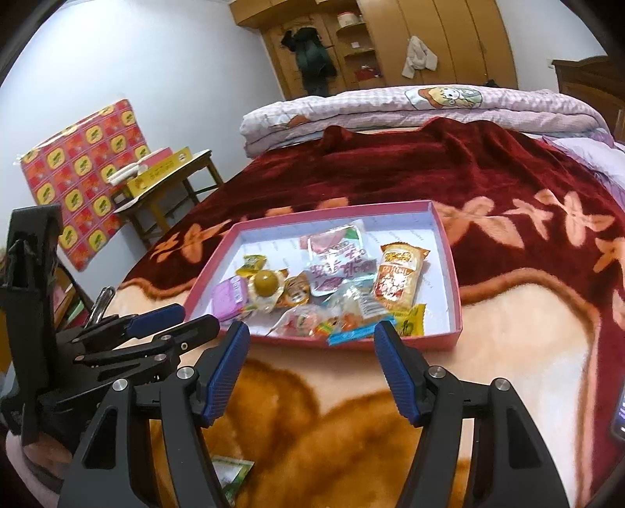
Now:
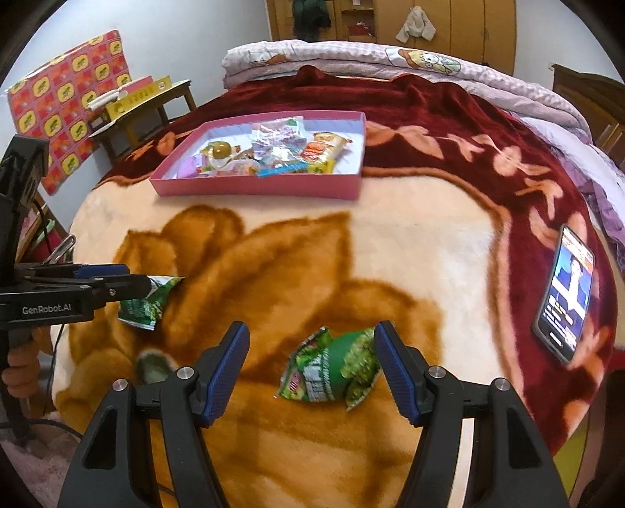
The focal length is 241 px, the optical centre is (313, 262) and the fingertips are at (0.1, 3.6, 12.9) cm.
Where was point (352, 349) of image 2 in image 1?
out of view
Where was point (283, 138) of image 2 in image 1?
[345, 262]
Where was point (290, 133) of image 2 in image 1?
[354, 253]
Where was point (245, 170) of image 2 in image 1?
[308, 328]
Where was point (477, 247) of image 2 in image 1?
[573, 374]
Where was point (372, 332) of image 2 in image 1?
out of view
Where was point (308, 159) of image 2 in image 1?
[388, 301]
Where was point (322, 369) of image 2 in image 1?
out of view
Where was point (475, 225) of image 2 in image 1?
[572, 346]
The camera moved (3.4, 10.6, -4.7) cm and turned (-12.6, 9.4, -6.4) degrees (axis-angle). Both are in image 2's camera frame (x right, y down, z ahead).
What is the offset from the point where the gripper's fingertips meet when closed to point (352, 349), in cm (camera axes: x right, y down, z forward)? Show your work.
In image 1: out of view, so can't triangulate
Estimated depth: about 12.4 cm
Right of the camera: about 2.1 cm
Down from the camera: about 4.7 cm
From the fingertips = (right, down, depth) - fingertips = (2.1, 4.7, 12.4) - (0.1, 3.6, 12.9) = (2.0, 1.1, -0.5) cm
Would the fingertips close on that exact spot? maybe
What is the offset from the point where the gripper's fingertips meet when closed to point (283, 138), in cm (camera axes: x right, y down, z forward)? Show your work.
In image 1: (345, 262)
Lens distortion: too large to triangulate
Estimated depth: about 27.0 cm
Right of the camera: about -3.8 cm
Down from the camera: about -15.5 cm
From the fingertips = (right, down, depth) - fingertips = (-3.8, -15.5, 27.0) - (0.1, 3.6, 12.9) = (-3.9, -19.1, 14.1) cm
Would the fingertips close on that exact spot? no
